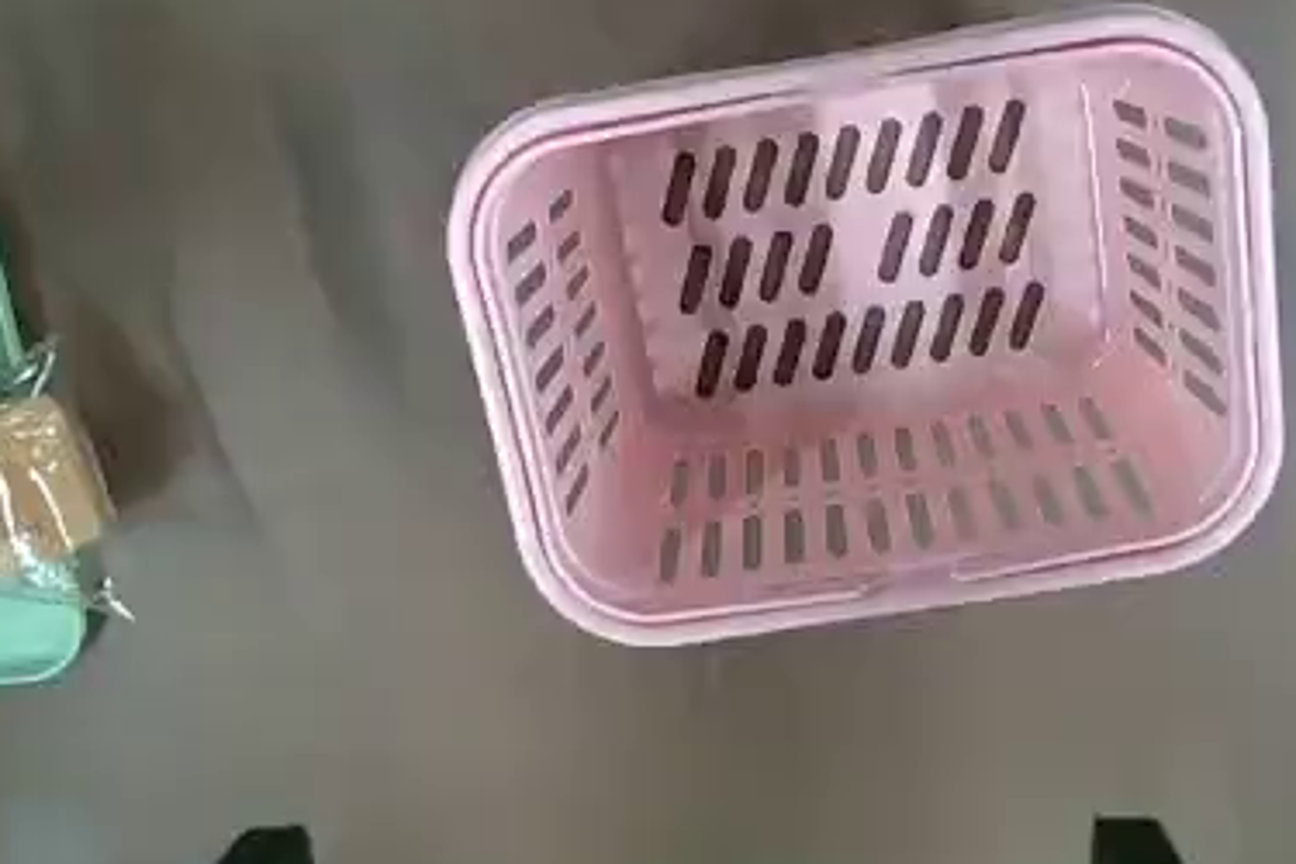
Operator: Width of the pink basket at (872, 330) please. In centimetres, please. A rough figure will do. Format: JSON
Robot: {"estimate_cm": 19}
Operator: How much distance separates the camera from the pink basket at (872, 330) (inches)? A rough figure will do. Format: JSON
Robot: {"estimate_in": 24}
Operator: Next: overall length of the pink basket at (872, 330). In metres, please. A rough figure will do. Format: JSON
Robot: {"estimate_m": 0.27}
